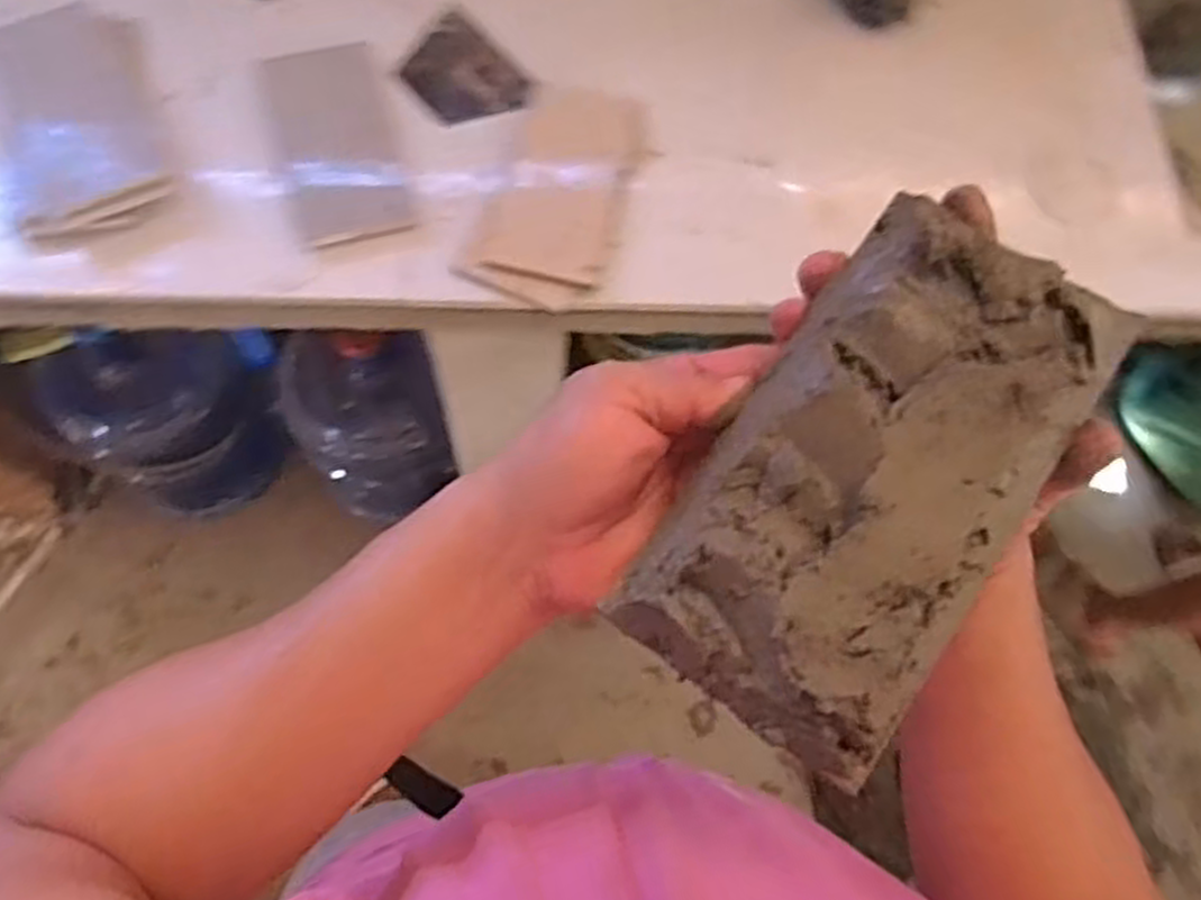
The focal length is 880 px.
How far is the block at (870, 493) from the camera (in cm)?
29.4
